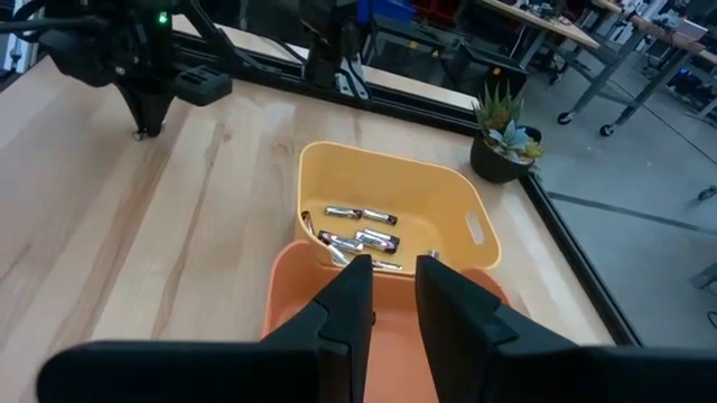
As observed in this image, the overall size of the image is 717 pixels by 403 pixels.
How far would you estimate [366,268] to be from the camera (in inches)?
3.67

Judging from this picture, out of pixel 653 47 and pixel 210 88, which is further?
pixel 653 47

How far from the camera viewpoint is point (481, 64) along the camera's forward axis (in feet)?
7.257

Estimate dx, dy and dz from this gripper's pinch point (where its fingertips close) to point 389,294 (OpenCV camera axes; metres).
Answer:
(0.016, 0.063, 0.219)

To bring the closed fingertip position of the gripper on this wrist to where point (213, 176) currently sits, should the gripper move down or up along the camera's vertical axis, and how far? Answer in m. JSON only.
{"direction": "up", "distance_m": 0.050}

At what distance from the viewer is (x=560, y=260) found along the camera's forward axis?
504 millimetres

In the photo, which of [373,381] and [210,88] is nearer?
[373,381]

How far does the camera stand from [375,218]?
43.1cm

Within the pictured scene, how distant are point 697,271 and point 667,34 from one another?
5.983 feet

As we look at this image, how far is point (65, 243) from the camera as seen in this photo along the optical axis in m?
0.297

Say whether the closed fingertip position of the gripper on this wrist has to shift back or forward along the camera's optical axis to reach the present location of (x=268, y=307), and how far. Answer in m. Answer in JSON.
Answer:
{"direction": "forward", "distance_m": 0.133}

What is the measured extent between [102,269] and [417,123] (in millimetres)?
512

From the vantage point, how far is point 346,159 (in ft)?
1.304

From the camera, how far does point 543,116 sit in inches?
128.57

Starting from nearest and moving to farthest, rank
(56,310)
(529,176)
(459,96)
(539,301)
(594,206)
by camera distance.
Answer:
(56,310) < (539,301) < (529,176) < (459,96) < (594,206)

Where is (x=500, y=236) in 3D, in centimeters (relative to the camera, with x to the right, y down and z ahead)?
(19.2, 4.4, 49.6)

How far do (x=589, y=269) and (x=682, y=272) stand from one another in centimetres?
236.5

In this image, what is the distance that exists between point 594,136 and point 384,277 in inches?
148.00

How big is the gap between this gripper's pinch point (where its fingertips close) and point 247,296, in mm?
243

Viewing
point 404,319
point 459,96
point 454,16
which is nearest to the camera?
point 404,319

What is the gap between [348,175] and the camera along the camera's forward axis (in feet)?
1.348

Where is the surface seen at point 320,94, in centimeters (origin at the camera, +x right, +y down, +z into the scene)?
(-6.4, -17.9, 59.1)

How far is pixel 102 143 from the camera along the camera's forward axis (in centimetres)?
38.3

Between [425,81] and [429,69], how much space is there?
0.078 m

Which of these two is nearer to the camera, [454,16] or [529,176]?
[529,176]

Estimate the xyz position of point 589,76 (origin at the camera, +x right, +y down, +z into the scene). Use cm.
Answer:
(210.1, -117.0, 328.7)

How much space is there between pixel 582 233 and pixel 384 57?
1.564m
